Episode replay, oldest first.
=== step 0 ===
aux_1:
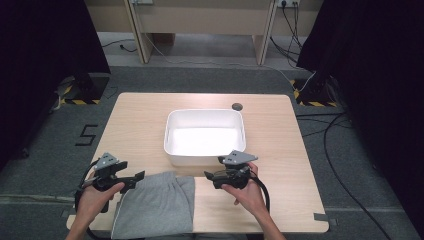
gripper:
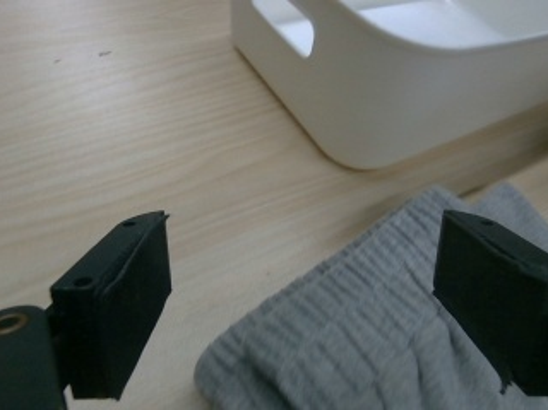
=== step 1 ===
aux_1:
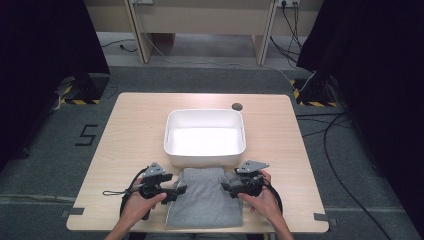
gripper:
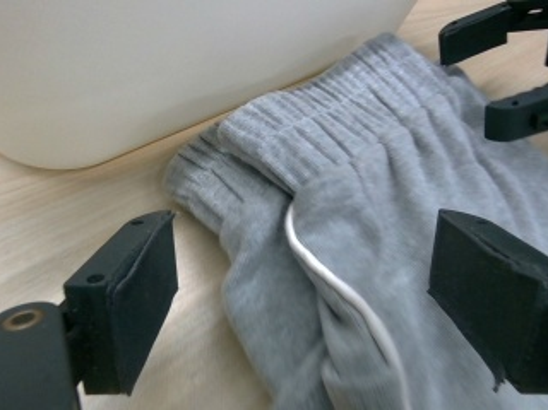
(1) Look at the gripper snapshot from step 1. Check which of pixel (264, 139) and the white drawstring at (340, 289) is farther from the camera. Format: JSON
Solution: {"value": "pixel (264, 139)"}
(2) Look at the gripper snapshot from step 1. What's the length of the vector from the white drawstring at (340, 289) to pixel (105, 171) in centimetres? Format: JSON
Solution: {"value_cm": 11.1}
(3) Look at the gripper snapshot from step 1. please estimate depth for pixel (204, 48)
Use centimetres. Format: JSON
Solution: {"value_cm": 12.9}
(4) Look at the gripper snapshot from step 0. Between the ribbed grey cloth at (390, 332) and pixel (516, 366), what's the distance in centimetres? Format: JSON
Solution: {"value_cm": 7.3}
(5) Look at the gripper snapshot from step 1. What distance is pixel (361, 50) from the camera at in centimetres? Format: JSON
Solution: {"value_cm": 19.1}
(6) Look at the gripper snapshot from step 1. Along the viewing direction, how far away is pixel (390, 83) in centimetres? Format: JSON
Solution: {"value_cm": 18.6}
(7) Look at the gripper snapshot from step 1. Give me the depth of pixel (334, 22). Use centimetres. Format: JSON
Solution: {"value_cm": 17.6}
